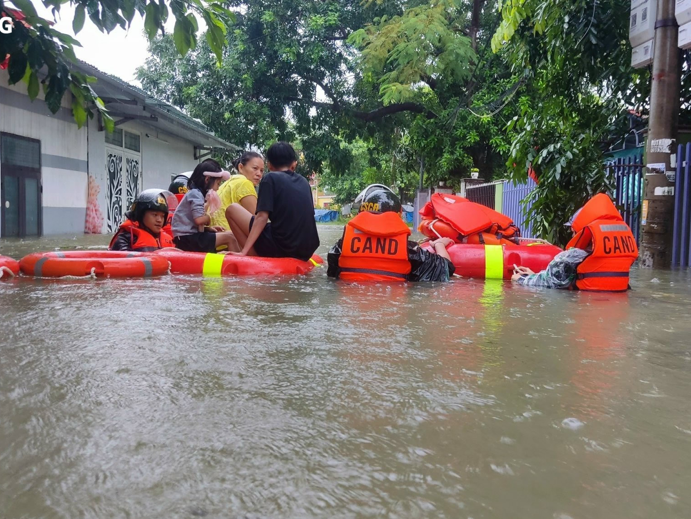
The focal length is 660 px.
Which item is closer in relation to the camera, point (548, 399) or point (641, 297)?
point (548, 399)

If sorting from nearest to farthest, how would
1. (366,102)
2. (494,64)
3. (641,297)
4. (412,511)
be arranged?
(412,511) < (641,297) < (494,64) < (366,102)

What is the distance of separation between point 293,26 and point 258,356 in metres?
20.5

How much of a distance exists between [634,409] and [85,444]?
5.69ft

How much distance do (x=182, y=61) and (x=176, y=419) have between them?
2316cm

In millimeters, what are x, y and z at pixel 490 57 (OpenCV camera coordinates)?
(4133, -5736, 18586)

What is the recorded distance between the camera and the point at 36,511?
148 cm

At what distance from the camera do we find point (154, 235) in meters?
7.42

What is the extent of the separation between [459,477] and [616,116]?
11.8 m

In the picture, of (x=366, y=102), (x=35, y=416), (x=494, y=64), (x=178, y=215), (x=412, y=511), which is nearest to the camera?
(x=412, y=511)

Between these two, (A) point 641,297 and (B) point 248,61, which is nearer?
(A) point 641,297

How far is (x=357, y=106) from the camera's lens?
2282 cm

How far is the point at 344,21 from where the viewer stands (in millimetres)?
21605

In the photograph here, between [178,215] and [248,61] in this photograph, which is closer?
[178,215]

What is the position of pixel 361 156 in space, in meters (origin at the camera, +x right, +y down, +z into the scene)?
(1.08, -6.73, 42.94)

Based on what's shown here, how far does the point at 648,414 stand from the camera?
2145 millimetres

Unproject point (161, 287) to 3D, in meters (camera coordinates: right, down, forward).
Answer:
(-1.47, 0.23, 5.36)

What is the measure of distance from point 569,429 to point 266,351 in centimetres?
145

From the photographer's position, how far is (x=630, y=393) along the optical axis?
2383mm

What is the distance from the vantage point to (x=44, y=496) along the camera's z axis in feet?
5.06

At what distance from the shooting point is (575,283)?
604 cm

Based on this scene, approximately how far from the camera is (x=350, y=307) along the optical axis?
14.8ft

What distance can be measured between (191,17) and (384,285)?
3.13 meters
